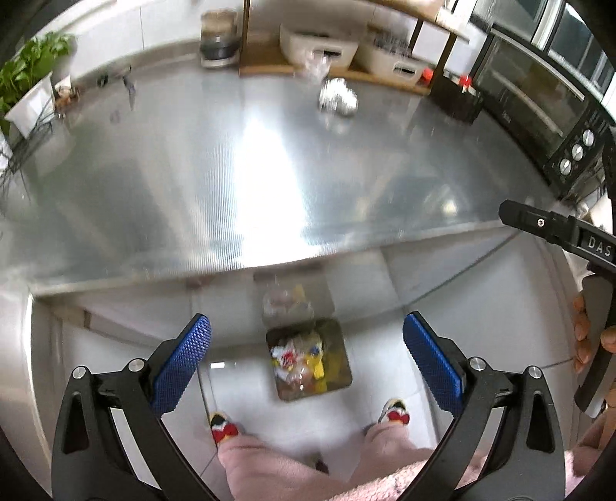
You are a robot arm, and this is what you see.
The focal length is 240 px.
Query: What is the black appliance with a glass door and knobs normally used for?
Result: Baking or toasting food
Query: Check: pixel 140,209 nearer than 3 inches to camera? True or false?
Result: False.
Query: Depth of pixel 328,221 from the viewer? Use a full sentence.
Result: In this image, the depth of pixel 328,221 is roughly 7.8 inches.
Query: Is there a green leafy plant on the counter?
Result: Yes, there is a green leafy plant at the left of the counter.
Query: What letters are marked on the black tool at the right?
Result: DAS
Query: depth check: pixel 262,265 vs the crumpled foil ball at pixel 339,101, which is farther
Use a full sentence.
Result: Of pixel 262,265 and the crumpled foil ball at pixel 339,101, the one with the larger depth is the crumpled foil ball at pixel 339,101.
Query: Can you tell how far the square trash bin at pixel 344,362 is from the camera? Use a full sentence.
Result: In this image, the depth of the square trash bin at pixel 344,362 is roughly 22.2 inches.
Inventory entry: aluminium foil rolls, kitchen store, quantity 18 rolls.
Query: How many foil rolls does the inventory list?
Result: The inventory lists 18 rolls of aluminium foil.
